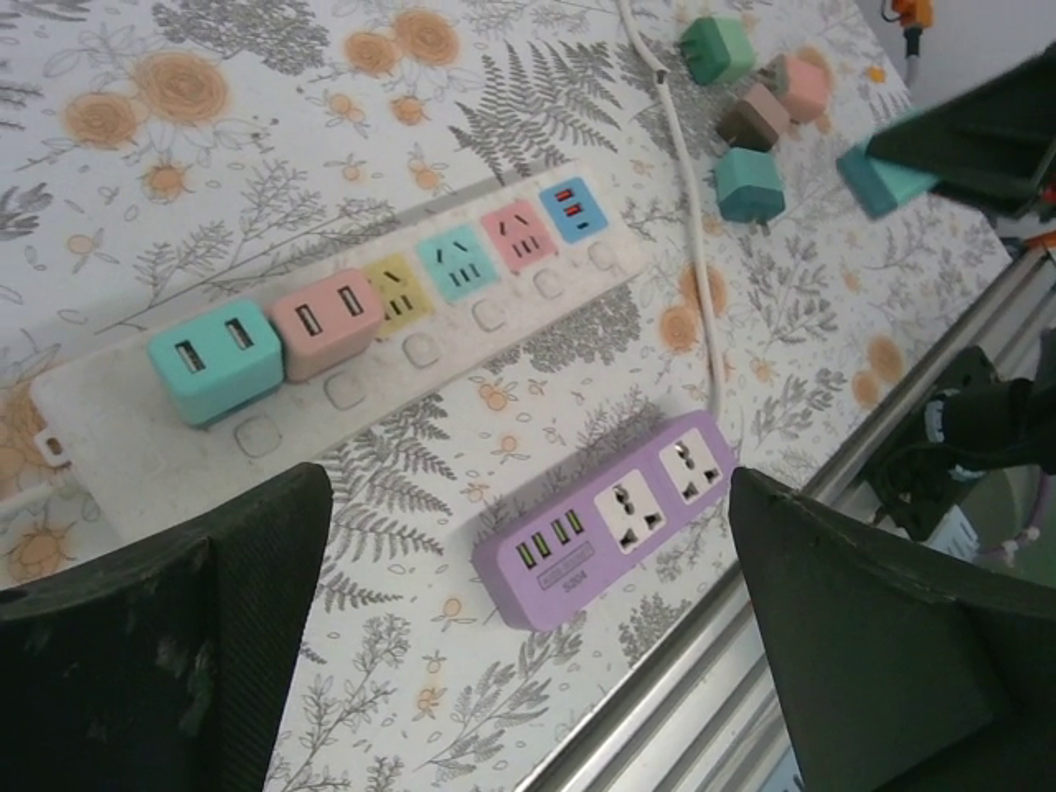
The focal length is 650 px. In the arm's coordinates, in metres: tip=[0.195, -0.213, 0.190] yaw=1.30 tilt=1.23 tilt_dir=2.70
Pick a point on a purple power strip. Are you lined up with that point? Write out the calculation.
Purple power strip: pixel (573, 545)
Going straight down, the gripper lands at: (368, 545)
Gap right in the picture ≈ 0.094 m
Gap up in the picture ≈ 0.001 m
Picture right, in the arm's axes = (cos(yaw), sin(yaw)) = (cos(1.30), sin(1.30)) = (0.267, 0.964)
Picture up, in the arm's axes = (-sin(yaw), cos(yaw)) = (-0.964, 0.267)
Move = gap right * picture right + gap up * picture up = 0.094 * (0.267, 0.964) + 0.001 * (-0.964, 0.267) = (0.024, 0.091) m
New position = tip + move = (0.195, -0.213) + (0.024, 0.091) = (0.219, -0.122) m
Distance to move = sqrt(0.024^2 + 0.091^2) = 0.094 m
Lined up (within 0.02 m)? 0.094 >= 0.02, so no
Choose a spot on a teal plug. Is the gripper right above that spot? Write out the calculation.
Teal plug: pixel (716, 48)
Going straight down, the gripper lands at: (368, 545)
Gap right in the picture ≈ 0.216 m
Gap up in the picture ≈ 0.362 m
Picture right, in the arm's axes = (cos(yaw), sin(yaw)) = (cos(1.30), sin(1.30)) = (0.267, 0.964)
Picture up, in the arm's axes = (-sin(yaw), cos(yaw)) = (-0.964, 0.267)
Move = gap right * picture right + gap up * picture up = 0.216 * (0.267, 0.964) + 0.362 * (-0.964, 0.267) = (-0.291, 0.305) m
New position = tip + move = (0.195, -0.213) + (-0.291, 0.305) = (-0.096, 0.092) m
Distance to move = sqrt((-0.291)^2 + 0.305^2) = 0.422 m
Lined up (within 0.02 m)? 0.422 >= 0.02, so no
